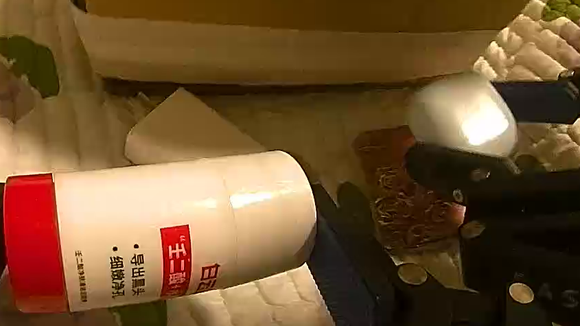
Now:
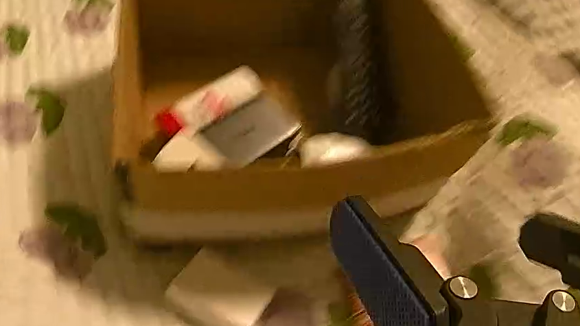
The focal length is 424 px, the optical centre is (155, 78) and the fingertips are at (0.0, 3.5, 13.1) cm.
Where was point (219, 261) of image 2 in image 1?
[200, 104]
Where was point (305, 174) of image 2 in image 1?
out of view
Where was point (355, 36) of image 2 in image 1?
out of view
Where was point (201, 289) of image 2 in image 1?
[175, 141]
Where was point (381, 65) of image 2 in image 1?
out of view
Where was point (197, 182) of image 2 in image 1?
out of view
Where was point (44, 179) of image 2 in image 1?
out of view
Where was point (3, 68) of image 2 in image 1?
out of view
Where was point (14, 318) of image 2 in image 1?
out of view
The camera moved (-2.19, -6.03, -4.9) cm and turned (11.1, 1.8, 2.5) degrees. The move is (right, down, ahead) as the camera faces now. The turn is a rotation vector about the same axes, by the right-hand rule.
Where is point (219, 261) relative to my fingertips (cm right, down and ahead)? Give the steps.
In image 1: (200, 104)
Lens distortion: too large to triangulate
Estimated depth ≈ 23.5 cm
Right of the camera ≈ 3.8 cm
Down from the camera ≈ 10.9 cm
From the fingertips = (right, down, depth) - fingertips = (3.8, 10.9, 23.5) - (0.0, 3.5, 13.1) = (3.8, 7.4, 10.4) cm
Between the fingers? no
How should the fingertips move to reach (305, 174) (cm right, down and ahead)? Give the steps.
In image 1: out of view, so can't triangulate
Estimated depth ≈ 18.7 cm
Right of the camera ≈ 7.0 cm
Down from the camera ≈ 4.5 cm
From the fingertips = (right, down, depth) - fingertips = (7.0, 4.5, 18.7) - (0.0, 3.5, 13.1) = (7.0, 1.0, 5.6) cm
Between the fingers? no
